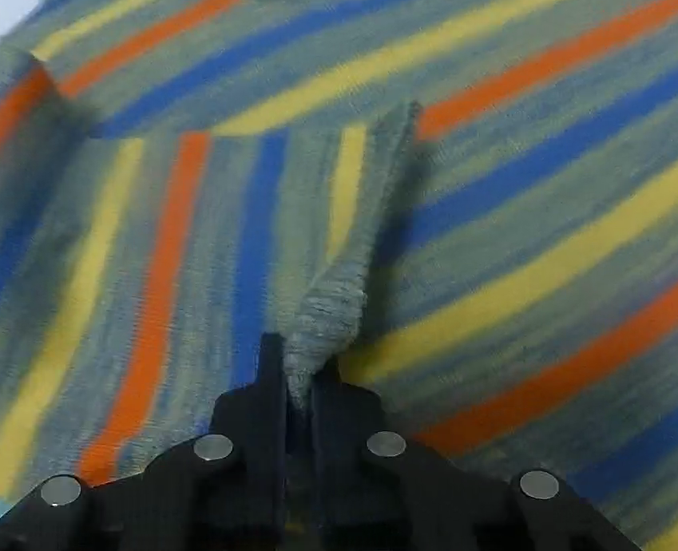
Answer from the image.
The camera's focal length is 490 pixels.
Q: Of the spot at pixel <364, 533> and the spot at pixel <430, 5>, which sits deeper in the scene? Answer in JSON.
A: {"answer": "spot at pixel <430, 5>"}
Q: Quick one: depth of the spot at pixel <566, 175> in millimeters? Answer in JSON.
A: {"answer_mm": 121}
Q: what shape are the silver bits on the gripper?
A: Round, like flat discs
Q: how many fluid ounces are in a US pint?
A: There are 16 US fluid ounces in a US pint.
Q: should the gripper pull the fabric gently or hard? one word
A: Gently
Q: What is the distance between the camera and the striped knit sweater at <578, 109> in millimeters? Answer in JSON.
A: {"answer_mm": 127}
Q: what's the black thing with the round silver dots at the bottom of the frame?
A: It's the robot's gripper, with two dark fingers.
